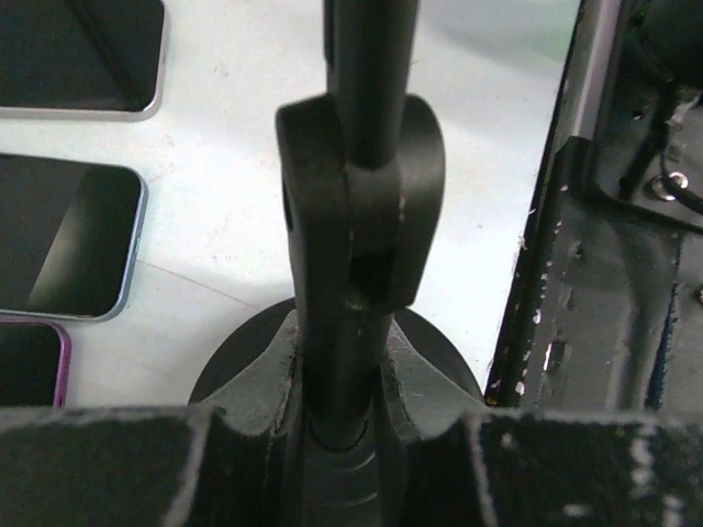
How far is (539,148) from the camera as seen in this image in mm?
240

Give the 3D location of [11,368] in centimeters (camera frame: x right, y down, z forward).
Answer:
(-13.7, 4.2, 19.0)

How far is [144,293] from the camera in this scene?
0.207m

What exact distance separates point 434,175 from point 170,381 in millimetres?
174

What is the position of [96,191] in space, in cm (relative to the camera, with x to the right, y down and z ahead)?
(-11.4, -3.2, 21.1)

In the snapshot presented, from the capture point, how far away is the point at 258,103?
23.6 cm

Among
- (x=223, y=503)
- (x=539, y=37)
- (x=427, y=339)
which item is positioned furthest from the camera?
(x=539, y=37)

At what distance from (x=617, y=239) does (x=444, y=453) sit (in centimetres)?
22.1

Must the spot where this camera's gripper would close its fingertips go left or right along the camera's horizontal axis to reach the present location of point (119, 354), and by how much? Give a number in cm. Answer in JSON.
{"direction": "left", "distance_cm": 9.7}

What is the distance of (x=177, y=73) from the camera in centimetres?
23.7

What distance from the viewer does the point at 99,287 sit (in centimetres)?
20.1

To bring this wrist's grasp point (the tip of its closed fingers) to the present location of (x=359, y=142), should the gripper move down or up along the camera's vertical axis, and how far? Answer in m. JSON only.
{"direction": "up", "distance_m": 0.032}

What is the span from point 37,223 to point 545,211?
9.20 inches

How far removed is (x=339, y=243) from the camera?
6.1cm

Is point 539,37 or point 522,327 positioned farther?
point 539,37

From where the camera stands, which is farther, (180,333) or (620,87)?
(620,87)

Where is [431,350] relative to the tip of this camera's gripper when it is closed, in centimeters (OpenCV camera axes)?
(3.3, 1.6, 3.6)

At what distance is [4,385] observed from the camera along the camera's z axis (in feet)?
0.617

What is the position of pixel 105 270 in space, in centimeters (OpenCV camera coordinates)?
(-10.6, 0.3, 20.3)

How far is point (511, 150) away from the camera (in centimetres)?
23.8

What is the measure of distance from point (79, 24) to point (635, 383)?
313 mm

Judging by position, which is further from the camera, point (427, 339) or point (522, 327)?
point (522, 327)

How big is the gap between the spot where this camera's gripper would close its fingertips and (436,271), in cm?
8.1

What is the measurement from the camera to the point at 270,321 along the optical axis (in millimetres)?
191

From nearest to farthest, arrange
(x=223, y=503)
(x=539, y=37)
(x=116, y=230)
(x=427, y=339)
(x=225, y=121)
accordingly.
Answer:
(x=223, y=503) → (x=427, y=339) → (x=116, y=230) → (x=225, y=121) → (x=539, y=37)

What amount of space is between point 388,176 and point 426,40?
0.226 metres
